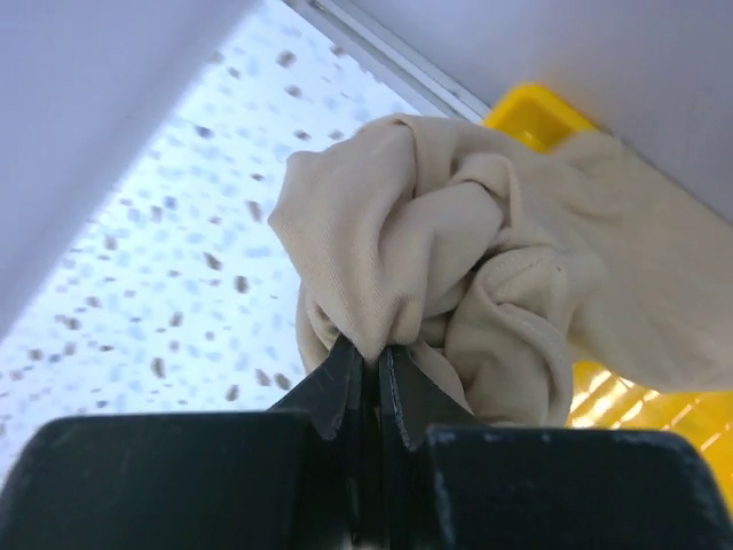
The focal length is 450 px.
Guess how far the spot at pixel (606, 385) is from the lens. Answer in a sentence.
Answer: The spot at pixel (606, 385) appears at a camera distance of 37.2 cm.
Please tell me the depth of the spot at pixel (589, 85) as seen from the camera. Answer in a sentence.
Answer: In this image, the depth of the spot at pixel (589, 85) is roughly 29.7 cm.
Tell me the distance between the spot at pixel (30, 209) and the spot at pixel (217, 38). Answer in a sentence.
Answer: The distance of the spot at pixel (30, 209) from the spot at pixel (217, 38) is about 29.0 cm.
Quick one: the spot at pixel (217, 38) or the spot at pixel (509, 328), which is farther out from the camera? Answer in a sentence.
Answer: Of the spot at pixel (509, 328) and the spot at pixel (217, 38), the camera is farther from the spot at pixel (217, 38).
